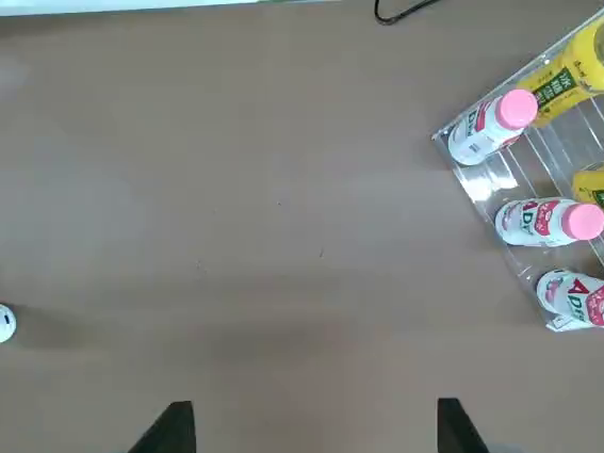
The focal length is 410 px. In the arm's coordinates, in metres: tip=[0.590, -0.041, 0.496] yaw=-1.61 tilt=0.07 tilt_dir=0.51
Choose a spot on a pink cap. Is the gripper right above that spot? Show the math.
Pink cap: at (517, 107)
Spot straight below the gripper: (349, 275)
Gap right in the picture ≈ 0.178 m
Gap up in the picture ≈ 0.190 m
Picture right, in the arm's axes = (cos(yaw), sin(yaw)) = (cos(-1.61), sin(-1.61)) = (-0.039, -0.999)
Picture up, in the arm's axes = (-sin(yaw), cos(yaw)) = (0.999, -0.039)
Move = gap right × picture right + gap up × picture up = 0.178 × (-0.039, -0.999) + 0.190 × (0.999, -0.039) = (0.183, -0.185) m
Target = tip + move = (0.590, -0.041) + (0.183, -0.185) = (0.773, -0.226) m
Distance to move = √(0.183² + (-0.185)²) = 0.260 m
Lined up (within 0.02 m)? 0.260 ≥ 0.02, so no
